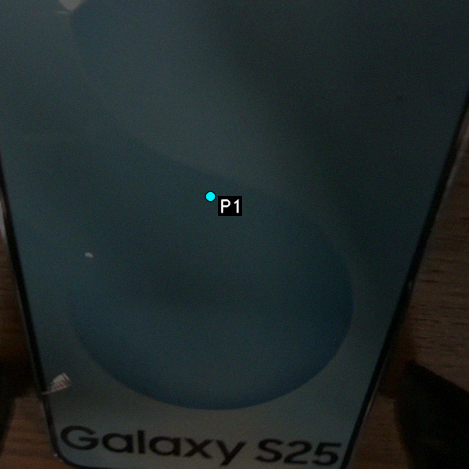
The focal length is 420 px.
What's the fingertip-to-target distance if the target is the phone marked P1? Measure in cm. 4.7cm
